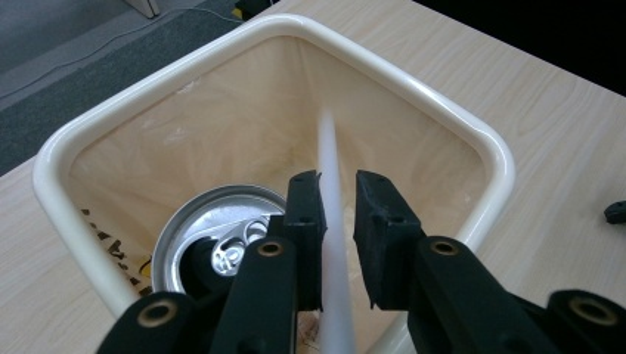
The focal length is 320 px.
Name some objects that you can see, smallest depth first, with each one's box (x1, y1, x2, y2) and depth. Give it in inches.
1. silver aluminum can: [152, 184, 286, 296], 4.4 in
2. white plastic bin: [34, 15, 514, 351], 8.0 in

